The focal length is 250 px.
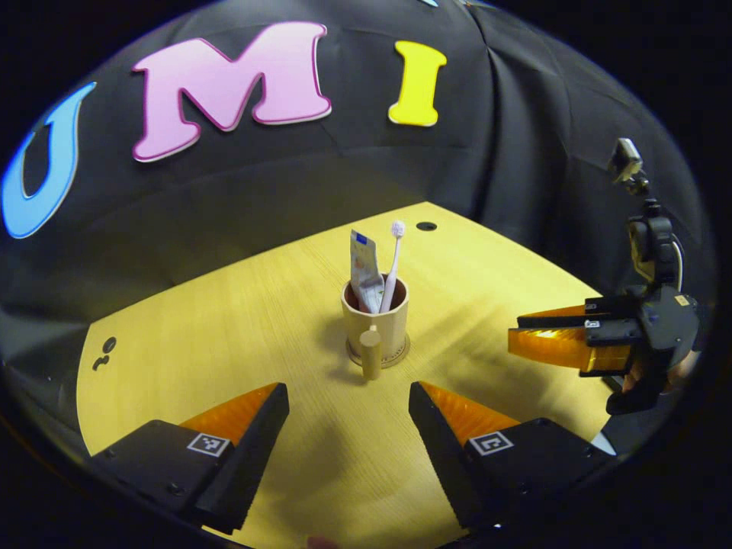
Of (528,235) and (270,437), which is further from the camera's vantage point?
(528,235)

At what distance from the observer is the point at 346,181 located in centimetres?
41.4

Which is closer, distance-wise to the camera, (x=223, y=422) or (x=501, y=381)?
(x=223, y=422)

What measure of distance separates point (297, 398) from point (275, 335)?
3.99 inches

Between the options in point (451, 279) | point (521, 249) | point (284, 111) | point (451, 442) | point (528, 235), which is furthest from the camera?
point (528, 235)

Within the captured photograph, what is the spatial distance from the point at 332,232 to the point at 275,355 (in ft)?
1.017

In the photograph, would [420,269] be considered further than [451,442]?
Yes

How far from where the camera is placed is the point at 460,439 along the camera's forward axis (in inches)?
2.83

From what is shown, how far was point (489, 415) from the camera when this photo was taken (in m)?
0.087

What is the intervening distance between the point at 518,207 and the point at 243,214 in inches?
21.97

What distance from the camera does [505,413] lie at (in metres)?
0.180

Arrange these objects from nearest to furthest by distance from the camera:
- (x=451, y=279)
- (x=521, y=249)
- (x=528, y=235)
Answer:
(x=451, y=279) → (x=521, y=249) → (x=528, y=235)

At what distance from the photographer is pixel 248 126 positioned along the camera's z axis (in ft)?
0.862

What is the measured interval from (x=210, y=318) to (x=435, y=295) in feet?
1.083

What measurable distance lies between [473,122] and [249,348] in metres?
0.510

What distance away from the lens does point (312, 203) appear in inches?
16.46

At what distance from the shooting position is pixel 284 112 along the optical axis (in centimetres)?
25.5

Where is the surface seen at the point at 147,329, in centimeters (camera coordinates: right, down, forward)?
(-35.9, 10.3, 27.2)

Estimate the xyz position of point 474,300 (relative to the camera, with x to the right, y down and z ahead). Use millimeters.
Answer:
(153, 41, 317)

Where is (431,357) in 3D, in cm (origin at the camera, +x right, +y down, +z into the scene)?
(7.4, 10.3, 25.0)

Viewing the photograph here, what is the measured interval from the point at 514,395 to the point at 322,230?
0.446 m

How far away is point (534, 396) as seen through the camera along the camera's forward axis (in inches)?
7.42

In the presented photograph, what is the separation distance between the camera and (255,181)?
0.334 metres
